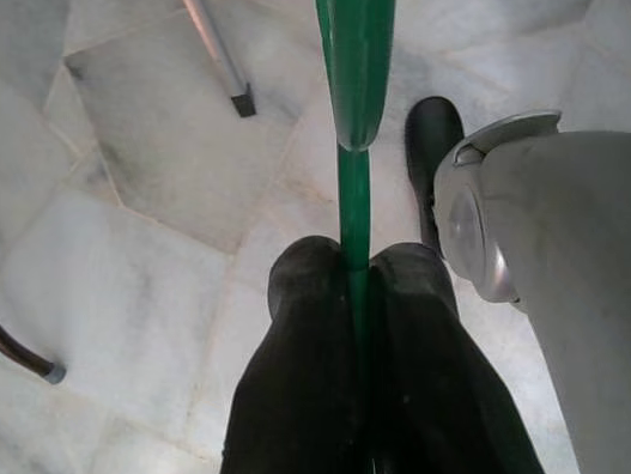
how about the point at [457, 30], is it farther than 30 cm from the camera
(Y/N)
Y.
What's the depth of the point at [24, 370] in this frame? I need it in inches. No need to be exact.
Approximately 27 in.
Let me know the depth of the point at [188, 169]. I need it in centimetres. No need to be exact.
Approximately 62 cm.
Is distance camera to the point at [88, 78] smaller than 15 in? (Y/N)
N.
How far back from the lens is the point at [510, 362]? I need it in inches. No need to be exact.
Approximately 23 in.
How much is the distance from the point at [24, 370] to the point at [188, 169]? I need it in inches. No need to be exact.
Approximately 15 in.
